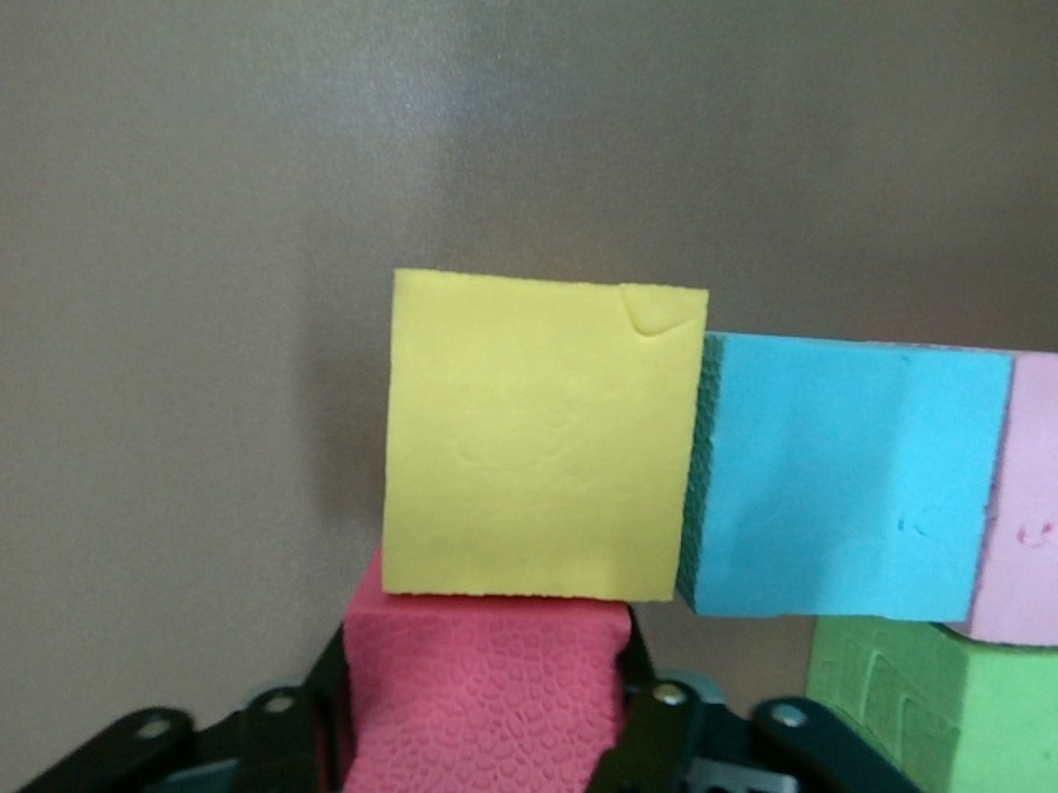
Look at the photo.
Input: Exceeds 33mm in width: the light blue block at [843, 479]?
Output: yes
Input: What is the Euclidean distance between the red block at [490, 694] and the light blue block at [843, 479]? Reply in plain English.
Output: My estimate is 84mm.
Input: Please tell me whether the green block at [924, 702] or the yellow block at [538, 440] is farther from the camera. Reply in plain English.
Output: Looks like the green block.
